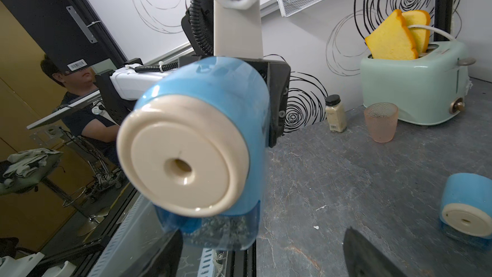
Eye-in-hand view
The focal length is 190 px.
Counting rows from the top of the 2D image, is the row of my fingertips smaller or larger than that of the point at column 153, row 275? Smaller.
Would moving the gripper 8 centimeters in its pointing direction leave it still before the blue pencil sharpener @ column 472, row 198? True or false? True.
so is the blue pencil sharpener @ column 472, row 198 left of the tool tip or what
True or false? False.
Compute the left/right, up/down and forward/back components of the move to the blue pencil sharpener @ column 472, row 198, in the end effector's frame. 28.0 centimeters to the right, then 9.9 centimeters down, then 12.8 centimeters forward.
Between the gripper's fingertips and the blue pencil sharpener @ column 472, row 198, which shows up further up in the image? The blue pencil sharpener @ column 472, row 198.
